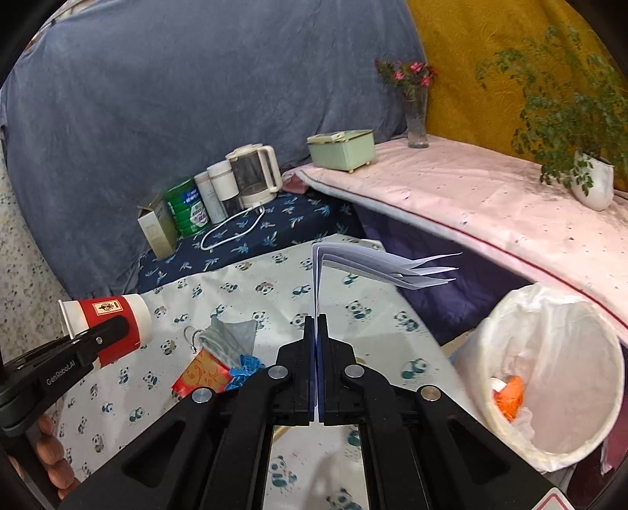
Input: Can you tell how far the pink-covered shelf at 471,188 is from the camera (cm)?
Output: Seen from the camera, the pink-covered shelf at 471,188 lies at a depth of 47.7 cm.
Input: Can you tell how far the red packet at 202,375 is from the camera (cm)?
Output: Seen from the camera, the red packet at 202,375 lies at a depth of 25.0 cm.
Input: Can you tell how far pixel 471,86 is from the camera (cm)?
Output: Seen from the camera, pixel 471,86 lies at a depth of 61.4 cm.
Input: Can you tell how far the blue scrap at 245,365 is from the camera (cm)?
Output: Seen from the camera, the blue scrap at 245,365 lies at a depth of 25.4 cm.
